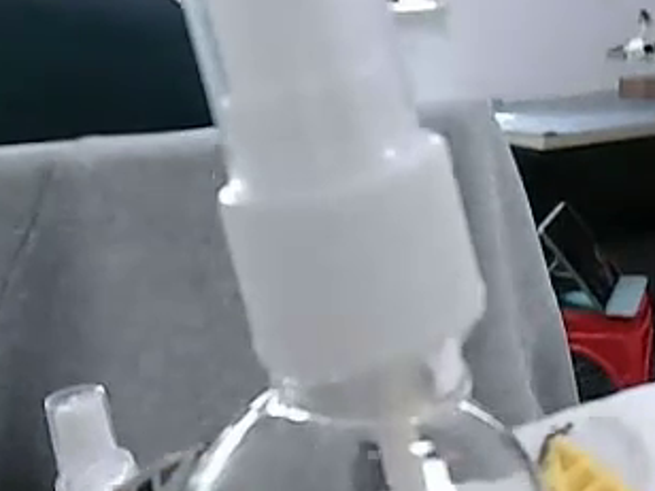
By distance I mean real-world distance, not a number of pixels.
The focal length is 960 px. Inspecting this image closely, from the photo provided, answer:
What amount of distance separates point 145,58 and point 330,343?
0.708 meters

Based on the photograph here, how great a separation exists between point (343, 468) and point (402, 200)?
27 millimetres

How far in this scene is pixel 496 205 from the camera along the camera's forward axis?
0.627 m

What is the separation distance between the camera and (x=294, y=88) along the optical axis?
0.084 m

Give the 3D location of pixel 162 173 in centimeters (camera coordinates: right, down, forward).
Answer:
(-8.4, -3.7, 48.7)

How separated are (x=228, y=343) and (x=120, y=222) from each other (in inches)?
3.49

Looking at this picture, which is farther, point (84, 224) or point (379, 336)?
point (84, 224)

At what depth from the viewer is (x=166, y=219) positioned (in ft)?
1.601

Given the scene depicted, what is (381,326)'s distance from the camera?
0.290 feet

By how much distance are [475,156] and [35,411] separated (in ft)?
1.013

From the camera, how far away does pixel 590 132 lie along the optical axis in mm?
2207

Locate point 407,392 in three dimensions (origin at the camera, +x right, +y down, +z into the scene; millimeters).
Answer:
(8, 14, 92)

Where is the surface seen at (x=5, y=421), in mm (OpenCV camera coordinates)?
(-165, 90, 487)

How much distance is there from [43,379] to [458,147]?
289 mm

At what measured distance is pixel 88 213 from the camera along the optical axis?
0.469 m

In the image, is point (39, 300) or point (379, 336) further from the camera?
point (39, 300)

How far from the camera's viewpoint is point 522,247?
65.1 centimetres

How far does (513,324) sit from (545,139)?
161.5cm

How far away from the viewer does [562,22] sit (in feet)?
9.306

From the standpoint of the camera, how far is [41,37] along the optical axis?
0.729 meters

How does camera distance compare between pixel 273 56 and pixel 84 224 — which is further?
pixel 84 224
